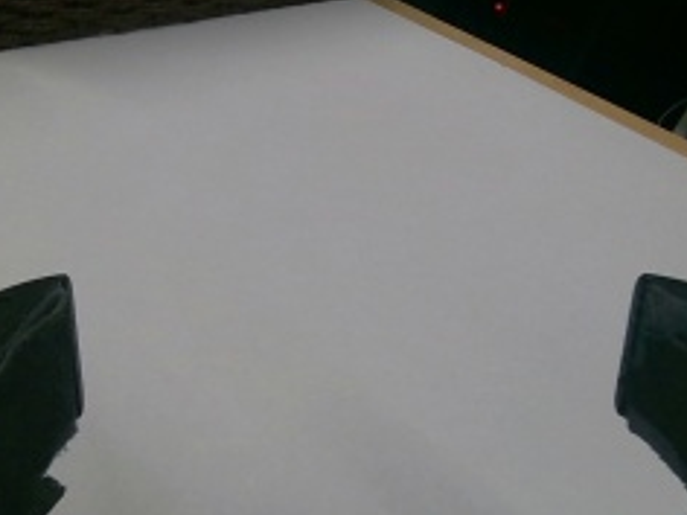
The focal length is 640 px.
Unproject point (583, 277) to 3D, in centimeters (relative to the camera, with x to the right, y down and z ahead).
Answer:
(10.2, 0.9, 28.0)

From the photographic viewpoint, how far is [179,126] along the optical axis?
0.956ft

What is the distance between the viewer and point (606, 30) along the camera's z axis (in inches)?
67.67

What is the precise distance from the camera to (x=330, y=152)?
1.012ft

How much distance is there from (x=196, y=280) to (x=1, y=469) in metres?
0.147

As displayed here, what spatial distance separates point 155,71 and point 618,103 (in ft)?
5.457

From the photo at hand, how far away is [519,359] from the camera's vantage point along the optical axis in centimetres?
22.8

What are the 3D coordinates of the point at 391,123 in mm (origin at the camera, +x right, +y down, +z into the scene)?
(26, -73, 351)

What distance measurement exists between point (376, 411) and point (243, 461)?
0.149ft

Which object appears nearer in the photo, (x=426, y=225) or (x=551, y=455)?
(x=551, y=455)

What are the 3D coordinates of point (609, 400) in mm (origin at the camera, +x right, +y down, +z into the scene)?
(91, 49, 224)

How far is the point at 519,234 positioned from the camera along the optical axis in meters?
0.295

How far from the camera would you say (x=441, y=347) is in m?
0.222

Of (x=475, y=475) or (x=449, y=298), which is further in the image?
(x=449, y=298)

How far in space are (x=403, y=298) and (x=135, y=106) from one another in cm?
16.0

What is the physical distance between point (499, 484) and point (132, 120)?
0.705ft

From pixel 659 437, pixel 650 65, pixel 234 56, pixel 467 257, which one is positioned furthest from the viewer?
pixel 650 65

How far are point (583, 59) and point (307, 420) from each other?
1828 mm

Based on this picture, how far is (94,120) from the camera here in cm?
27.6

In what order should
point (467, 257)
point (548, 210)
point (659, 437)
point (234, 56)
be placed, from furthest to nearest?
1. point (234, 56)
2. point (548, 210)
3. point (467, 257)
4. point (659, 437)

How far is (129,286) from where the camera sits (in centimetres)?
20.4

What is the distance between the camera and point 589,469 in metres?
0.197

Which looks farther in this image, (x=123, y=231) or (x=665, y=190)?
(x=665, y=190)
